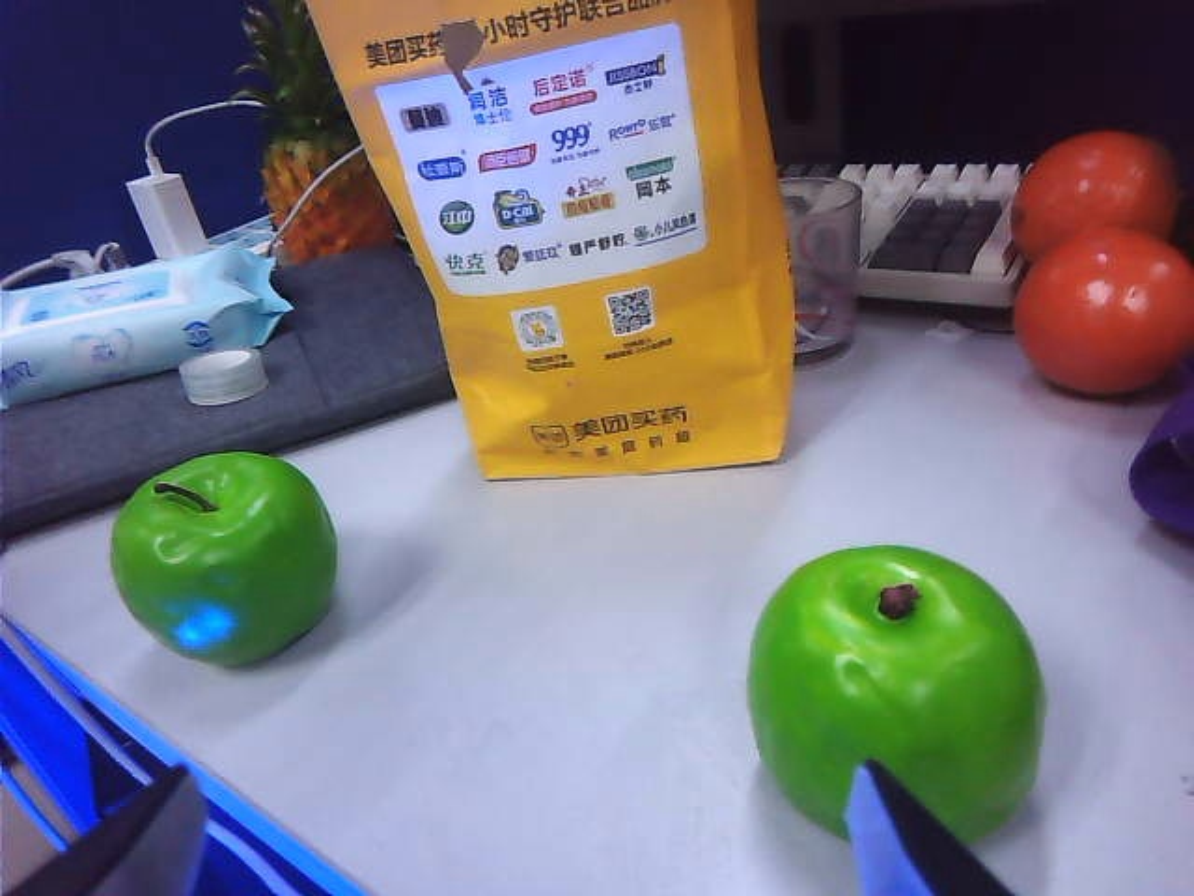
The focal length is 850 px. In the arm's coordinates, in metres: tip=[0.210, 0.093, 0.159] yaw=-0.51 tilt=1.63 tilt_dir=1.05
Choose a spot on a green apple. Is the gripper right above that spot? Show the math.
Green apple: pixel (226, 540)
Where the gripper would land: below the picture
Offset right in the picture ≈ -0.145 m
Offset up in the picture ≈ 0.188 m
Picture right, in the arm's axes = (cos(yaw), sin(yaw)) = (cos(-0.51), sin(-0.51)) = (0.873, -0.488)
Picture up, in the arm's axes = (-sin(yaw), cos(yaw)) = (0.488, 0.873)
Move = offset right · picture right + offset up · picture up = -0.145 · (0.873, -0.488) + 0.188 · (0.488, 0.873) = (-0.035, 0.235) m
New position = tip + move = (0.210, 0.093) + (-0.035, 0.235) = (0.175, 0.328) m
Length of the move = √((-0.035)² + 0.235²) = 0.238 m
Lined up (within 0.02 m)? 0.238 ≥ 0.02, so no
